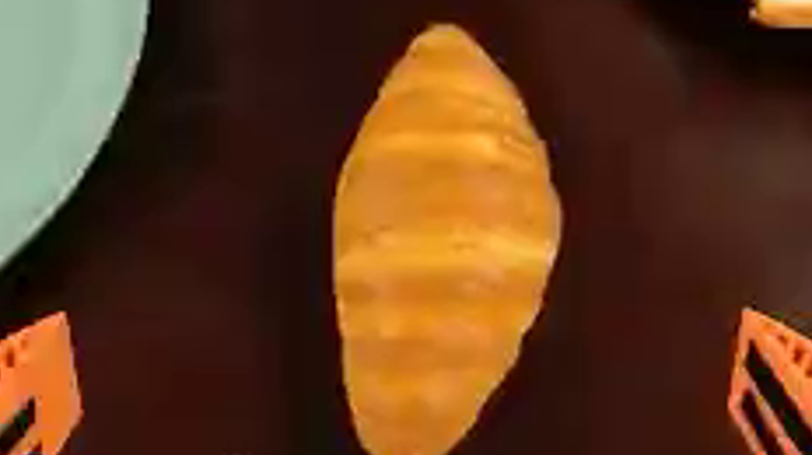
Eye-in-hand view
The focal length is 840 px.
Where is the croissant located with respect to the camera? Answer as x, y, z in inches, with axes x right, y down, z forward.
(0.5, 1.1, 8.9)
